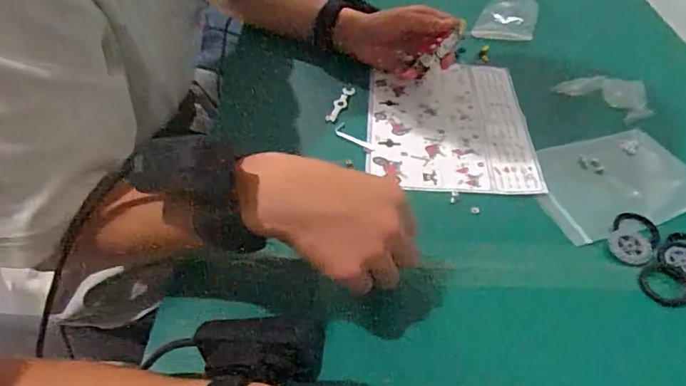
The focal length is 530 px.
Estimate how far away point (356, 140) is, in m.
0.536
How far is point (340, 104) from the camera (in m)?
0.578
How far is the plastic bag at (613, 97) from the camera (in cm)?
60.9
